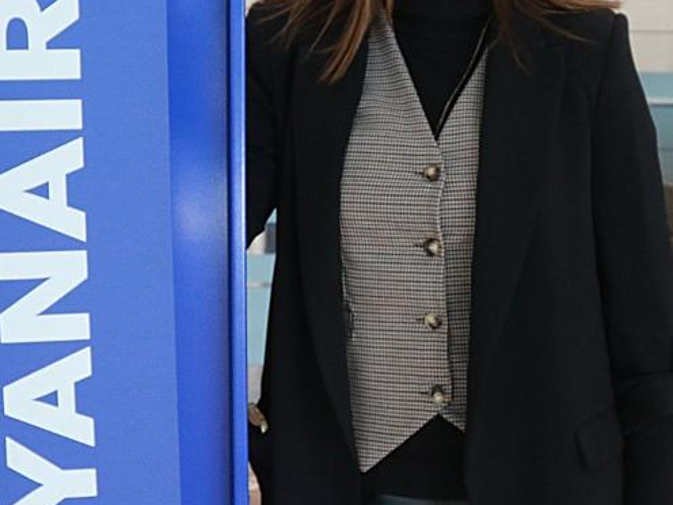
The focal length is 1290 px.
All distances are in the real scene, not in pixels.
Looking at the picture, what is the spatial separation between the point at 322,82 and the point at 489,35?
174mm

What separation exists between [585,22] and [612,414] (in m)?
0.38

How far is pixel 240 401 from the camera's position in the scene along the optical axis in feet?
3.70

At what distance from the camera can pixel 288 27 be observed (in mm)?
1262

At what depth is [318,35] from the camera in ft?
4.08

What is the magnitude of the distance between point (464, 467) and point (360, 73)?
15.1 inches

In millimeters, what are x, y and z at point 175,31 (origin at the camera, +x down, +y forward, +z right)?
(-185, 1086, -134)

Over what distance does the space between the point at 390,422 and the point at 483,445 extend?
93mm

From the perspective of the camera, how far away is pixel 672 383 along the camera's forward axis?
1.20 meters

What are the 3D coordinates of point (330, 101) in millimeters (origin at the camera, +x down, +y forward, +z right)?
(-143, 1217, -5)

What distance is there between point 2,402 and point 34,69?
28 cm

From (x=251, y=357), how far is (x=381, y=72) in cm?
335

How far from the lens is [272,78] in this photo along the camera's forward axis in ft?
4.12

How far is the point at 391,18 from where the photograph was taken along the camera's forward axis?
127 cm

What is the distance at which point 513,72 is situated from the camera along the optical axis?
1.20 metres

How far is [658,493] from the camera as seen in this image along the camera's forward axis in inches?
48.6

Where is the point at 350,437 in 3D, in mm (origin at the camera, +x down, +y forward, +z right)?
(171, 1211, 14)

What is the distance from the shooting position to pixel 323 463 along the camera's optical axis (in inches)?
48.6
